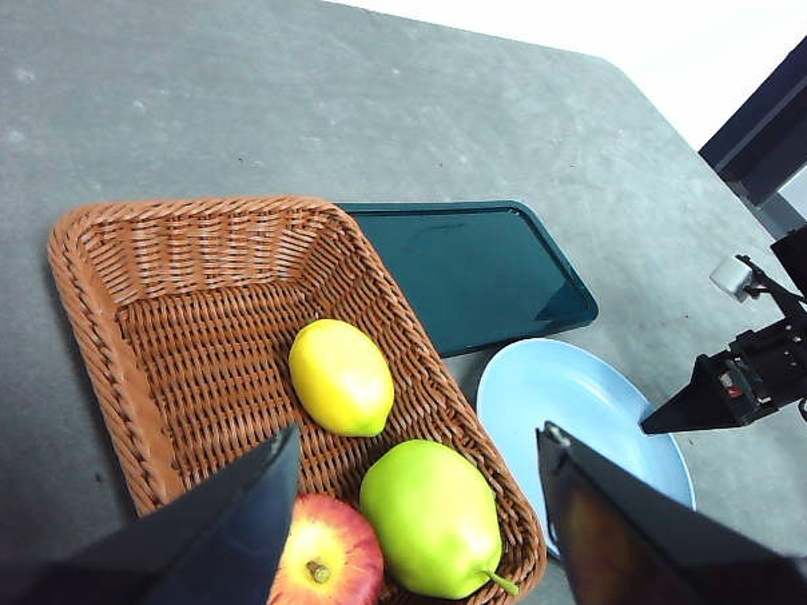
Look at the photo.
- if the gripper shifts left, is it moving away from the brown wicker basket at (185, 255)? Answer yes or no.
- no
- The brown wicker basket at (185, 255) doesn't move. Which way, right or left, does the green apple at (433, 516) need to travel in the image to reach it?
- left
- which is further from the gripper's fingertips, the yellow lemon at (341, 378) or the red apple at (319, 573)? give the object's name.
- the yellow lemon
